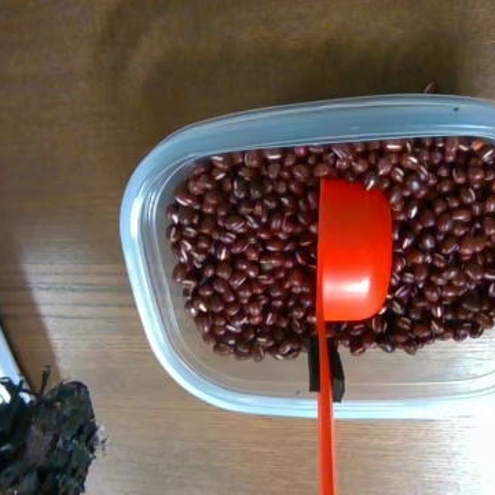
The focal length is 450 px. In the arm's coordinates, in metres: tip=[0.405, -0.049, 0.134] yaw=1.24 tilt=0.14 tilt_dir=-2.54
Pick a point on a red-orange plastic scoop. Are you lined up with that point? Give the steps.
Red-orange plastic scoop: pixel (354, 249)
Spot straight below the gripper: (335, 271)
Gap right in the image ≈ 0.006 m
Gap up in the image ≈ 0.007 m
Image right, in the arm's axes = (cos(yaw), sin(yaw)) = (cos(1.24), sin(1.24)) = (0.325, 0.946)
Image up, in the arm's axes = (-sin(yaw), cos(yaw)) = (-0.946, 0.325)
Move = gap right × image right + gap up × image up = 0.006 × (0.325, 0.946) + 0.007 × (-0.946, 0.325) = (-0.005, 0.008) m
Goal = tip + move = (0.405, -0.049) + (-0.005, 0.008) = (0.400, -0.041) m
Distance to move = √((-0.005)² + 0.008²) = 0.009 m
Lined up (within 0.02 m)? 0.009 < 0.02, so yes
